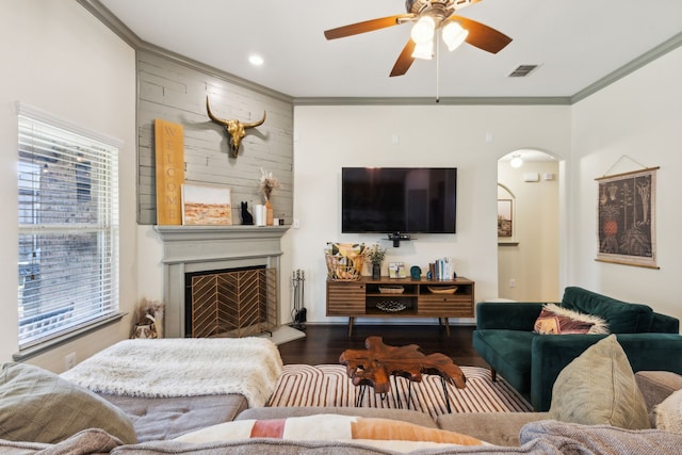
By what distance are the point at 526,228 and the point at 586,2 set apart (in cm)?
339

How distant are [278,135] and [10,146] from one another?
91.3 inches

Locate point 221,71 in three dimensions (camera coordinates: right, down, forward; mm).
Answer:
(-1303, -1691, 3045)

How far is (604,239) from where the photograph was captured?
306 cm

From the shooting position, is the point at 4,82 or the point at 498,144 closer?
the point at 4,82

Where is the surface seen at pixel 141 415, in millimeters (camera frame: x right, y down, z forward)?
(-889, 835, 1247)

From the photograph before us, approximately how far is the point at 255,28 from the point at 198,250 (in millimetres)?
2112

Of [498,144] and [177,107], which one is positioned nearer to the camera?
[177,107]

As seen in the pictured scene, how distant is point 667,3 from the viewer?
2.08 m

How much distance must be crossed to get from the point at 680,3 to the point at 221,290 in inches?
180

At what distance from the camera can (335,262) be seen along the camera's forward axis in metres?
3.28

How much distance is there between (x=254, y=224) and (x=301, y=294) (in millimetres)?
1102

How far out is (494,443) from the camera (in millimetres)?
1125

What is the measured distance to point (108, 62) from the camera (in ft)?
7.48

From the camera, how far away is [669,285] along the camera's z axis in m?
2.43

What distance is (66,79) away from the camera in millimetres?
1934

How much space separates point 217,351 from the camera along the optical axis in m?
1.75

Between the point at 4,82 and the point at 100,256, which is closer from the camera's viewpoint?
the point at 4,82

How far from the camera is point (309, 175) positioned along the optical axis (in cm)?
365

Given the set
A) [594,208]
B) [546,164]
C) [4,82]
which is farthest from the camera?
[546,164]

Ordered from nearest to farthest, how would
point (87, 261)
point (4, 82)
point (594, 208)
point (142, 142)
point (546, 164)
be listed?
1. point (4, 82)
2. point (87, 261)
3. point (142, 142)
4. point (594, 208)
5. point (546, 164)

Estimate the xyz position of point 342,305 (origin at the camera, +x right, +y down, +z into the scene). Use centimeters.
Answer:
(2, 90, 326)

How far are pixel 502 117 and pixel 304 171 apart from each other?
2.64 meters
